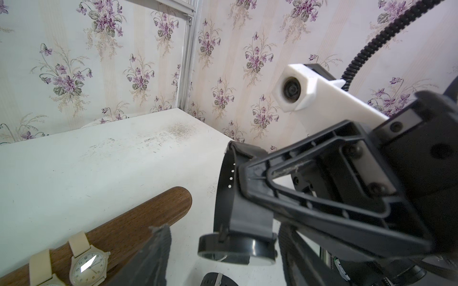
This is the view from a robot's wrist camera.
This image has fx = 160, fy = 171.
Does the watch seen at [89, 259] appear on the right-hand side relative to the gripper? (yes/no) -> No
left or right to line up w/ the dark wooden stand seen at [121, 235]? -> Left
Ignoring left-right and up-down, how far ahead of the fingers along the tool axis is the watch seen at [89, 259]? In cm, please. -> Around 4.0 centimeters
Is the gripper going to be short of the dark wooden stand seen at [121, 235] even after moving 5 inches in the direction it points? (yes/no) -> No
